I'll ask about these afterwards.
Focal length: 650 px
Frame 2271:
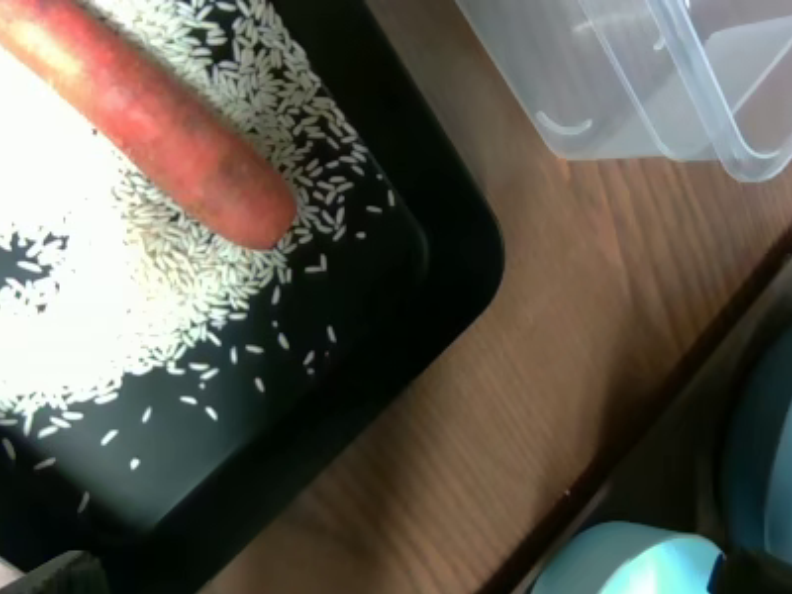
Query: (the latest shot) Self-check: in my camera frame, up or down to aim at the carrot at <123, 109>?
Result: Needs to go up.
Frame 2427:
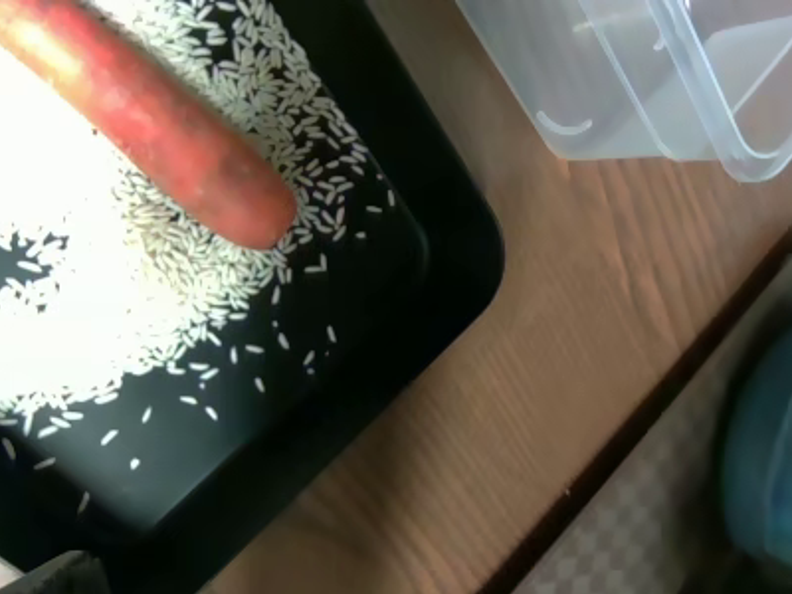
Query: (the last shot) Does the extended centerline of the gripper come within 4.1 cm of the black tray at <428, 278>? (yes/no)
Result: Yes
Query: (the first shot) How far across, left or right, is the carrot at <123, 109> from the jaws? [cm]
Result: Around 8.2 cm left.
